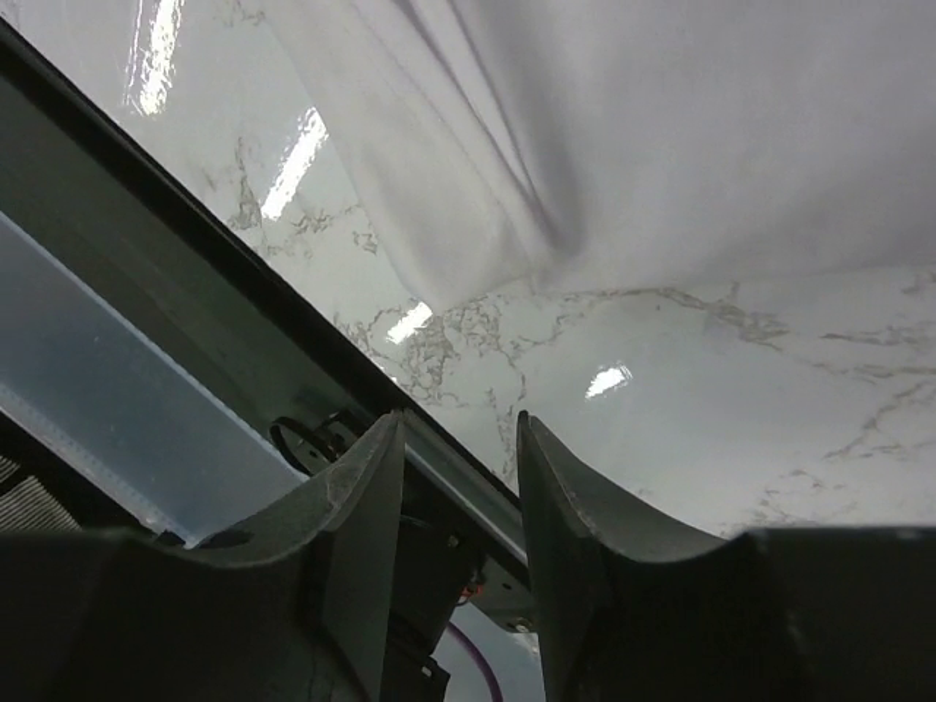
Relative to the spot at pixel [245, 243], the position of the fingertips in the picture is lower.
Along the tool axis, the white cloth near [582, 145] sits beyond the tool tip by 0.07 meters.
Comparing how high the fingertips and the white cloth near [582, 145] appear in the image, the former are lower.
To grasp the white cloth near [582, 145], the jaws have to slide right.
